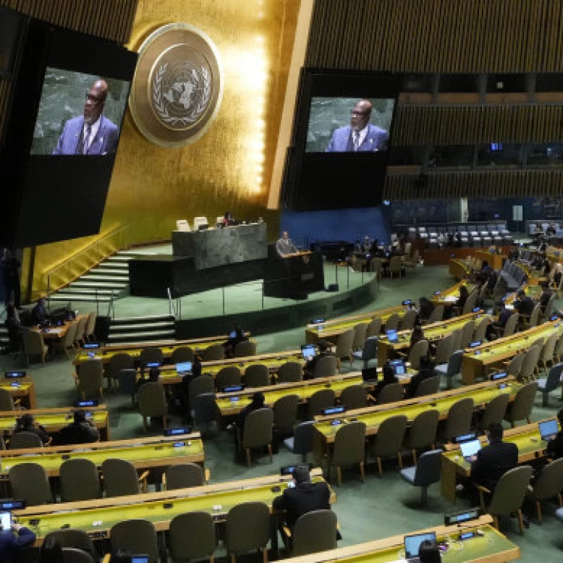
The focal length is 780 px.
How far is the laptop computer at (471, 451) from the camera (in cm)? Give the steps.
Endpoints: (471, 440), (471, 461)
True size ≈ 22.0 cm
Size in pixels = 461 - 440 = 21 px
Depth = focal length · true size / size in pixels = 780 · 22.0 / 21 = 817.1 cm
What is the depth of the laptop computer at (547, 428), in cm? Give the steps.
Endpoints: (548, 419), (548, 441)
True size ≈ 24.5 cm
Size in pixels = 441 - 419 = 22 px
Depth = focal length · true size / size in pixels = 780 · 24.5 / 22 = 868.6 cm
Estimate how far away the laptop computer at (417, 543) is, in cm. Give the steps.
Endpoints: (403, 540), (435, 540)
True size ≈ 24.5 cm
Size in pixels = 435 - 403 = 32 px
Depth = focal length · true size / size in pixels = 780 · 24.5 / 32 = 597.2 cm
